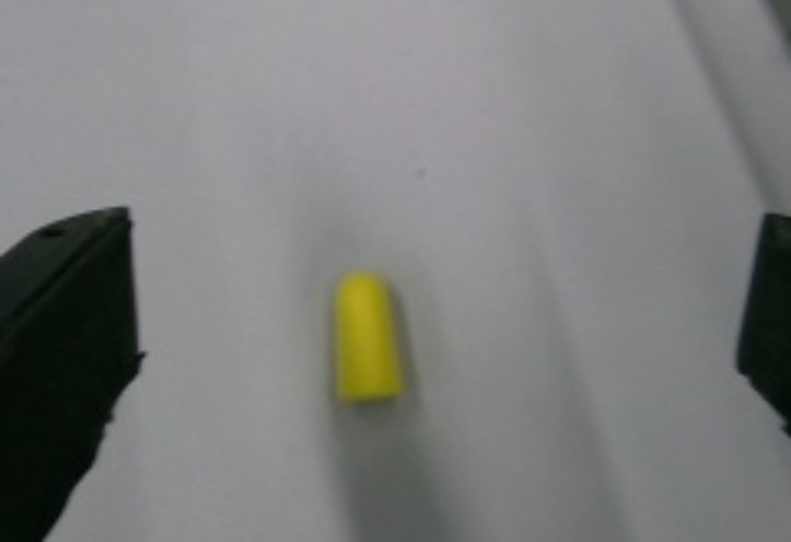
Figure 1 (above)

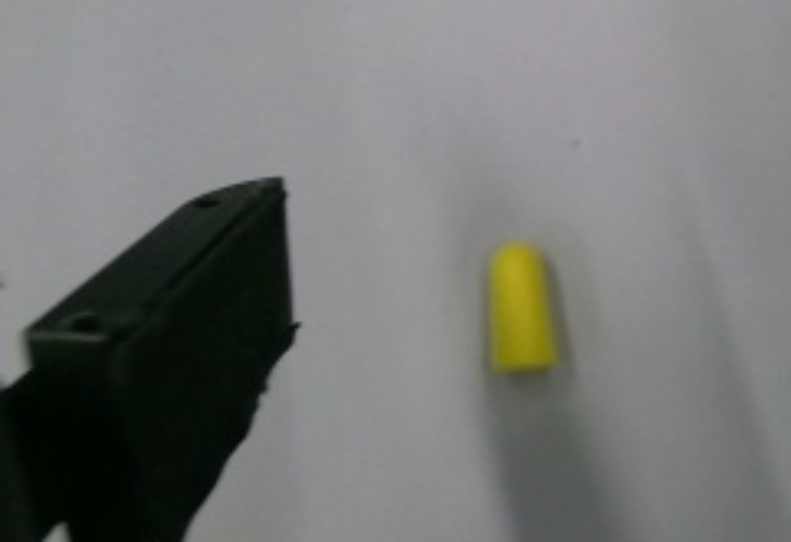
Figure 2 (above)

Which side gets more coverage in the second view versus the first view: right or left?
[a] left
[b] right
[a] left
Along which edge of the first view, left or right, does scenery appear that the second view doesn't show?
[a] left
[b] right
[b] right
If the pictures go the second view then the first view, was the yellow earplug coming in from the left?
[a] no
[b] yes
[a] no
